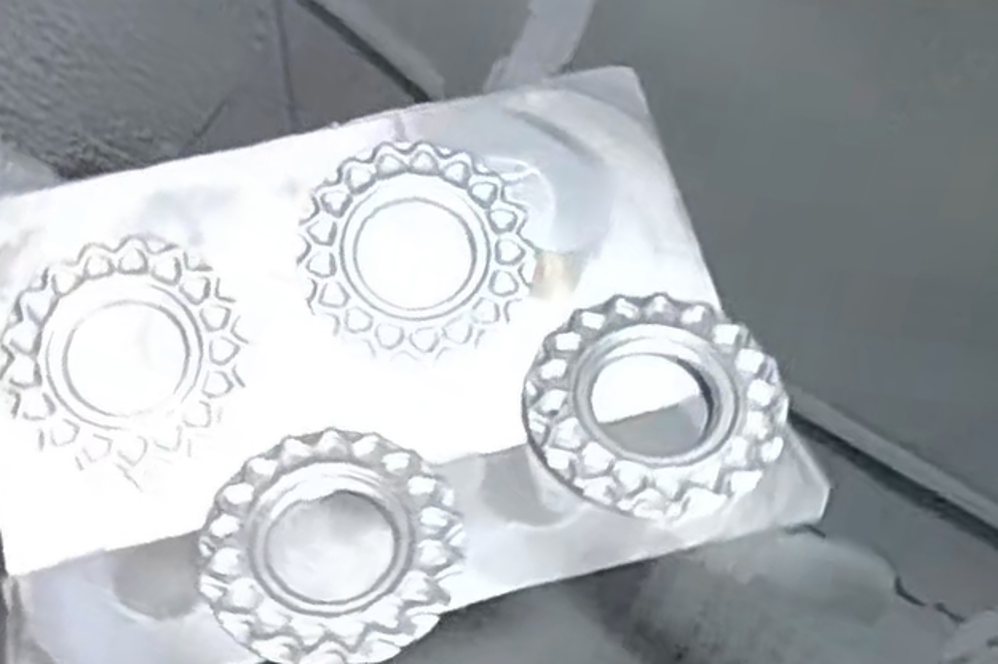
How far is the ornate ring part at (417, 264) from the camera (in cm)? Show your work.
Edge pixels: (297, 260), (537, 260)
True size ~ 16.9 cm
Apparent size = 537 - 297 = 240 px
Focal length ~ 1020 px
Depth = focal length * true size / apparent size = 1020 * 16.9 / 240 = 71.8 cm
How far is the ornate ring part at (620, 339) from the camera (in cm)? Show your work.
Edge pixels: (521, 407), (788, 407)
True size ~ 17.6 cm
Apparent size = 788 - 521 = 267 px
Depth = focal length * true size / apparent size = 1020 * 17.6 / 267 = 67.2 cm
